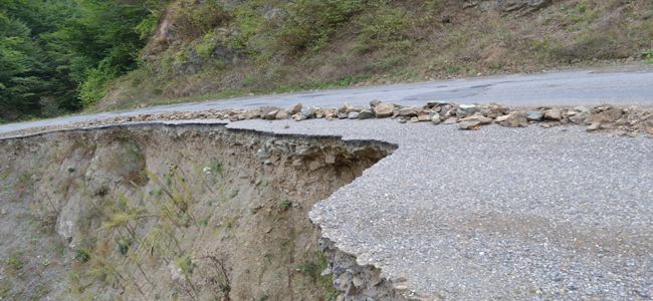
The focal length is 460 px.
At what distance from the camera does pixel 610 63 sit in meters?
9.60

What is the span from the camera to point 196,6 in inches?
825

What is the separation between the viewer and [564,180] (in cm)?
329

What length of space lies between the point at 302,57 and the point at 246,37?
350 cm

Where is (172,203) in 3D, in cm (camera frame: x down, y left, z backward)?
(95, 277, -819)

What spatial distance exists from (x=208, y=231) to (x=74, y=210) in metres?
6.05

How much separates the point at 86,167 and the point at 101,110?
948cm

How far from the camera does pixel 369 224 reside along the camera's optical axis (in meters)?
2.94

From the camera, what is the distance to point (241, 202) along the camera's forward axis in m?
6.52

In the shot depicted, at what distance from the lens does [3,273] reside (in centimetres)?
1090

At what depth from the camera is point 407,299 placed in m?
2.14

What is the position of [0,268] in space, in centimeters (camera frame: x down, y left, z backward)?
(286, 791, -1105)

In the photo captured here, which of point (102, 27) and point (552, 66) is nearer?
point (552, 66)

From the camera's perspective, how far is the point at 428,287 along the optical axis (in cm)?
217

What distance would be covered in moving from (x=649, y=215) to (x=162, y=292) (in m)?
6.30

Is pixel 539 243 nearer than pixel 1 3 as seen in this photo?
Yes

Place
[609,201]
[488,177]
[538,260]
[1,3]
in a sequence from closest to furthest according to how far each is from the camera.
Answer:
1. [538,260]
2. [609,201]
3. [488,177]
4. [1,3]

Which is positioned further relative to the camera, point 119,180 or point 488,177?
point 119,180

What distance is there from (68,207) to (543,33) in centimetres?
1280

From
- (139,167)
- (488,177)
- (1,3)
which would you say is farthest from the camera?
(1,3)

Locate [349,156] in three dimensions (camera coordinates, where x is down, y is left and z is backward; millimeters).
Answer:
(64, -262, -5281)

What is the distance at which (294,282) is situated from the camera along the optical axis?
17.7 ft

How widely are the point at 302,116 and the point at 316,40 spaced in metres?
10.0
